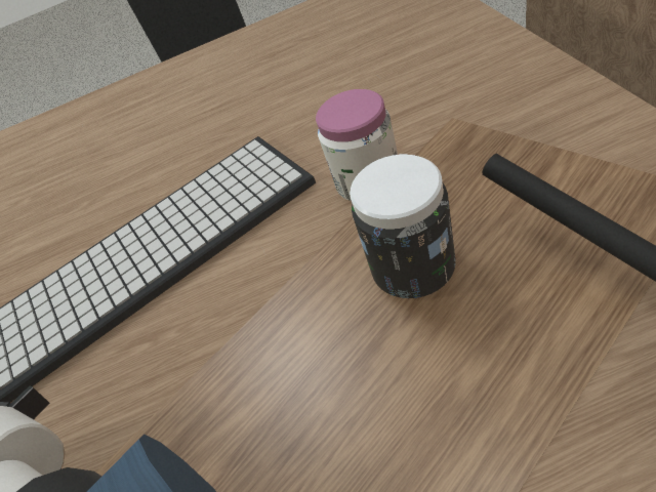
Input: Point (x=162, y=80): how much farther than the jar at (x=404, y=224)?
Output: approx. 19.8 inches
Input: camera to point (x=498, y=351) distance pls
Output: approx. 15.1 inches
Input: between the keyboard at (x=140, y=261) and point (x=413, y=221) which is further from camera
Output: the keyboard at (x=140, y=261)
